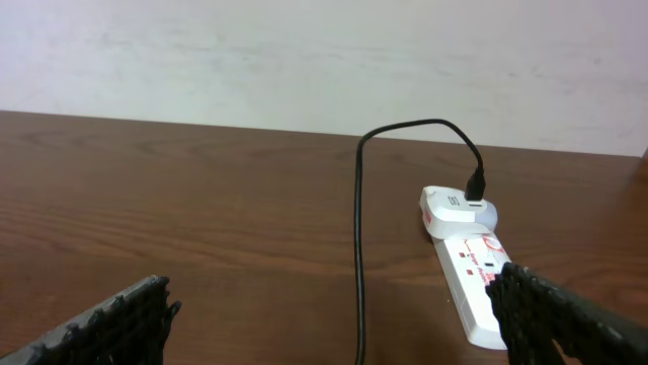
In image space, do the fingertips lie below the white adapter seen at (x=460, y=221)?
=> Yes.
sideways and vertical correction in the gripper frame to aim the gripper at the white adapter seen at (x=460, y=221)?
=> Right: 13.6cm and down: 10.0cm.
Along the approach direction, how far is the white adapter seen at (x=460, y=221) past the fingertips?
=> Roughly 20.8cm.
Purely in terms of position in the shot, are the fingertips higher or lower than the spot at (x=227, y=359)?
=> Higher.
